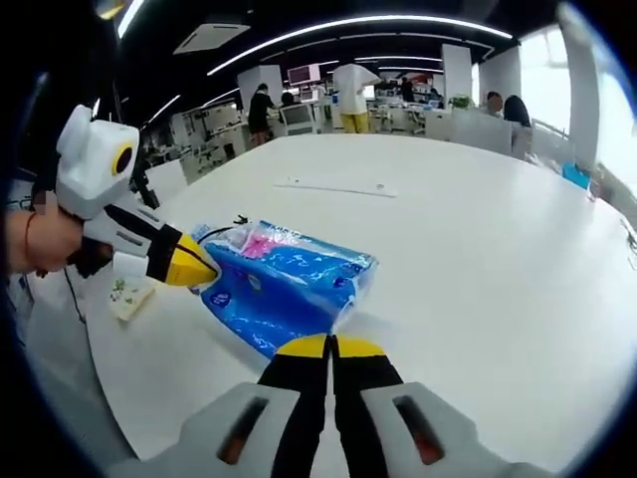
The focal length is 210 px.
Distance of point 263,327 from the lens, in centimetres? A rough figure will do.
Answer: Close to 14 cm.
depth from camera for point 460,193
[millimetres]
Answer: Maybe 372 mm.
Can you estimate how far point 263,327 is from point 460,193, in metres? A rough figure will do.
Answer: Around 0.43 m, point to point.
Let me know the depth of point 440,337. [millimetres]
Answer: Estimated at 169 mm.
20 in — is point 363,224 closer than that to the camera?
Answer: yes
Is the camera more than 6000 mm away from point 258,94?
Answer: no
